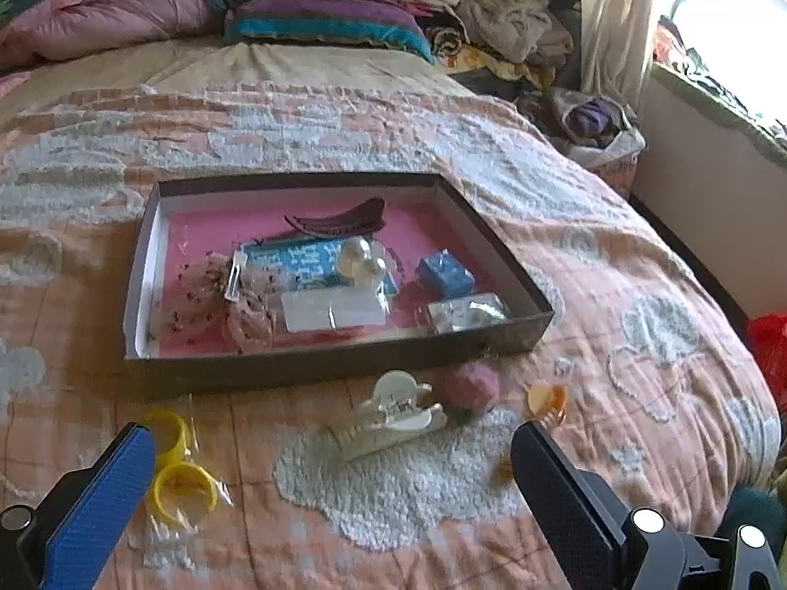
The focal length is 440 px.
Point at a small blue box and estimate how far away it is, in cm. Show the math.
Pixel: (444, 272)
Opposite edges: (425, 257), (463, 297)
Span in the image = sqrt((463 - 425)^2 + (297 - 257)^2) = 55 px
Real span: about 4.5 cm
Distance from the camera = focal length * real span / span in the image = 440 * 4.5 / 55 = 36.0 cm
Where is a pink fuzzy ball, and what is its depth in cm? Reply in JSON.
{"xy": [465, 389], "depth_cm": 27.0}
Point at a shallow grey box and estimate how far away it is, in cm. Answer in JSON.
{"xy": [161, 281], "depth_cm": 33.9}
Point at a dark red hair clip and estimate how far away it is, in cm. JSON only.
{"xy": [342, 218], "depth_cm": 41.4}
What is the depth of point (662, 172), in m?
1.394
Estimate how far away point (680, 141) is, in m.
1.264
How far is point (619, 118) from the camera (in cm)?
131.4
